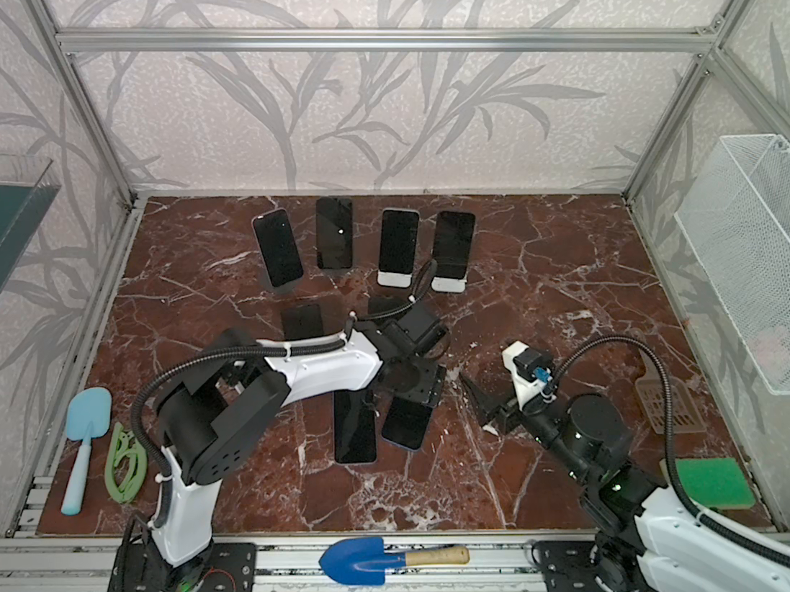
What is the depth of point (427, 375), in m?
0.837
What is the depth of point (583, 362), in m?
0.973
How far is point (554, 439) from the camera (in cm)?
69.7
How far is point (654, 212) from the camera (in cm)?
122.3
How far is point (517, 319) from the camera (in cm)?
103.6
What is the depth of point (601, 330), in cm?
102.0
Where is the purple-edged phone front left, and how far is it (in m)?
(356, 438), 0.872 m
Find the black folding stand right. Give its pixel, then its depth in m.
(397, 305), 0.759 m
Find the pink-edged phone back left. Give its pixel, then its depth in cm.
(281, 257), 102.1 cm
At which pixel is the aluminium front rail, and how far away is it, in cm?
(290, 570), 77.1 cm
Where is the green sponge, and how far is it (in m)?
(714, 482), 0.822 m
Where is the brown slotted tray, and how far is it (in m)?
(688, 419), 0.899 m
